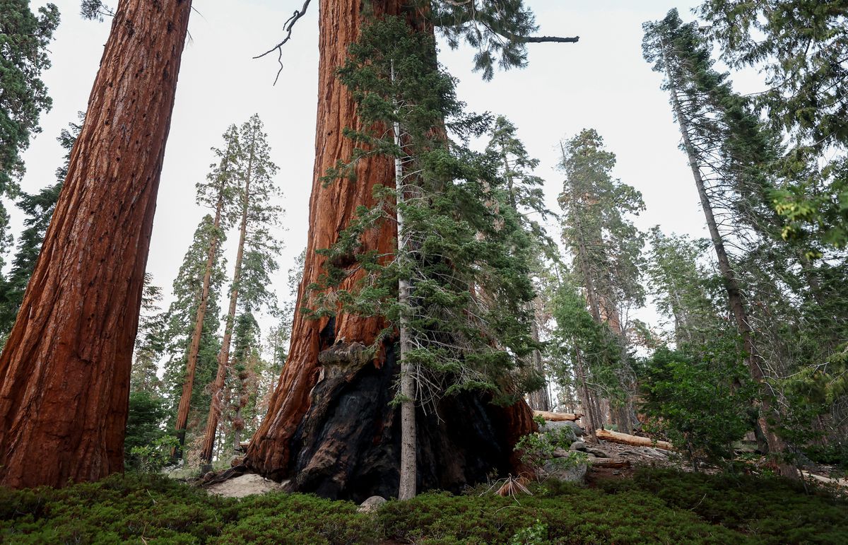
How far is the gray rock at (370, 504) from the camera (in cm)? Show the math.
Opposite edges: (361, 512), (381, 496)
Actual span ≈ 34.1 cm
Apparent span = √((381 − 361)² + (512 − 496)²) = 26 px
Focal length ≈ 400 px
Depth = focal length × actual span / apparent span = 400 × 34.1 / 26 = 524.6 cm
